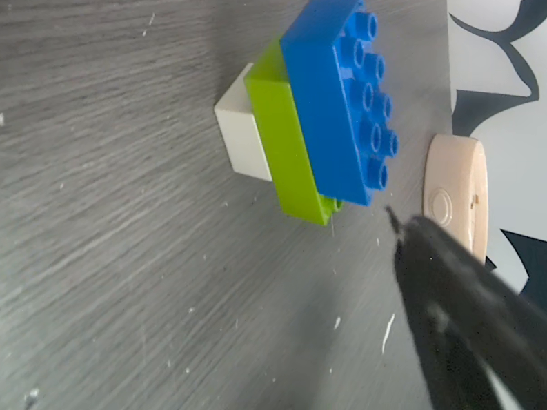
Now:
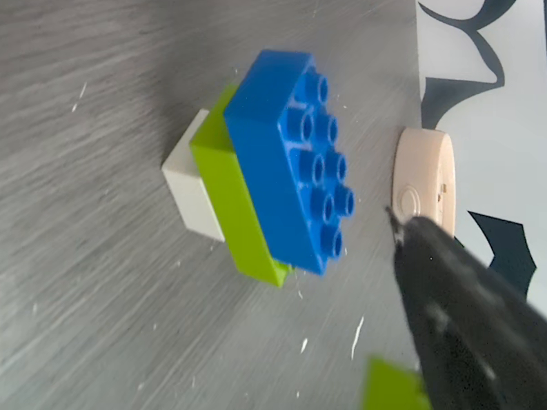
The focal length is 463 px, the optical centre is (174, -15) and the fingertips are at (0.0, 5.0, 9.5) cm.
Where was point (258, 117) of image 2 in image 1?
[314, 41]
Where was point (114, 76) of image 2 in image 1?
[176, 13]
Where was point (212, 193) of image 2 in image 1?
[262, 129]
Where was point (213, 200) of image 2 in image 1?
[263, 136]
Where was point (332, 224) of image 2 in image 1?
[378, 156]
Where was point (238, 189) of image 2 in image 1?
[290, 121]
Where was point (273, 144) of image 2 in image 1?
[328, 69]
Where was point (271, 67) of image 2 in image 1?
[324, 4]
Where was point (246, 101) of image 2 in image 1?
[302, 28]
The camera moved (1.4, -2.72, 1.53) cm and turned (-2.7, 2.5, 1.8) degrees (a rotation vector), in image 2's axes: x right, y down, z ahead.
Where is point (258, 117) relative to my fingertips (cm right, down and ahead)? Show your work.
Same point in image 1: (314, 41)
Lens distortion: small
Corrected for the turn = (314, 41) rotated by (2.7, -2.5, -1.8) degrees = (293, 14)
Shift in y = 14 - 117 = -103 px
Pixels from centre = 14 - (-15) = 29 px
Depth = (focal length * move down - pixels from centre * move ahead) / shift = (463 * (-2.72) - 29 * 1.53) / (-103) = (-1259.36 - 44.37) / (-103) = -1303.73 / (-103) = 12.7 cm
Right of the camera: about 2.3 cm
Down from the camera: about 3.4 cm
From the fingertips = (right, down, depth) - fingertips = (2.3, 3.4, 12.7) - (0.0, 5.0, 9.5) = (2.3, -1.6, 3.2) cm
Between the fingers? no
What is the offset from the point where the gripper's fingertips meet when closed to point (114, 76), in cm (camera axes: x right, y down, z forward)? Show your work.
Same point in image 1: (176, 13)
Lens distortion: small
Corrected for the turn = (176, 13) rotated by (2.7, -2.5, -1.8) degrees = (156, -9)
Shift in y = -9 - 76 = -85 px
Pixels from centre = -9 - (-15) = 6 px
Depth = (focal length * move down - pixels from centre * move ahead) / shift = (463 * (-2.72) - 6 * 1.53) / (-85) = (-1259.36 - 9.18) / (-85) = -1268.54 / (-85) = 14.9 cm
Right of the camera: about -2.0 cm
Down from the camera: about 2.7 cm
From the fingertips = (right, down, depth) - fingertips = (-2.0, 2.7, 14.9) - (0.0, 5.0, 9.5) = (-2.0, -2.3, 5.4) cm
Between the fingers? no
